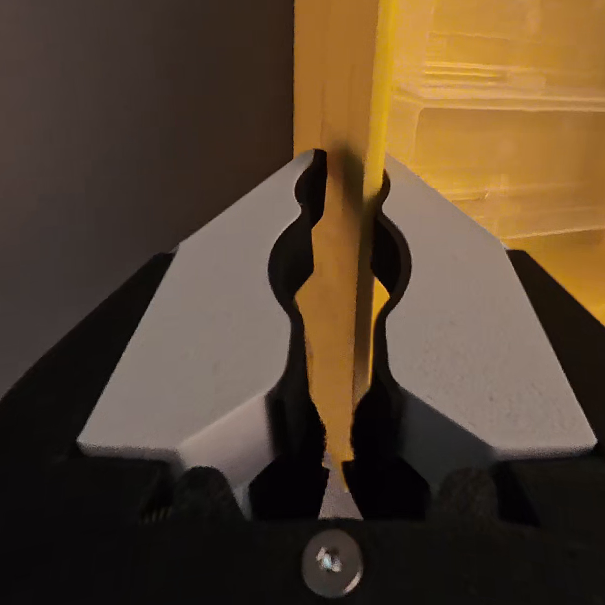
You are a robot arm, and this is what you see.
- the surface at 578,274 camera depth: 246 mm
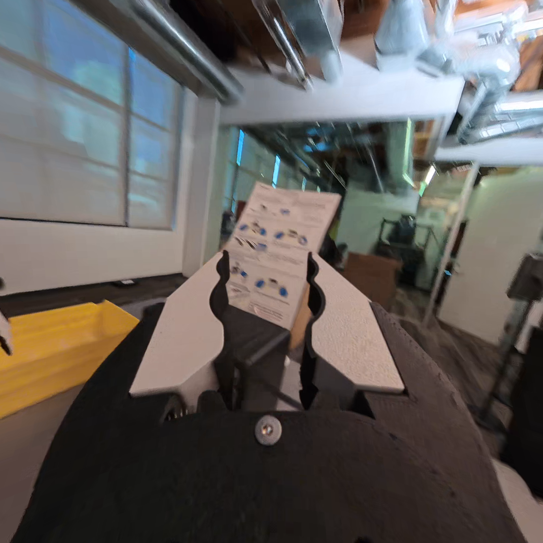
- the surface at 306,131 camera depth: 3860 mm
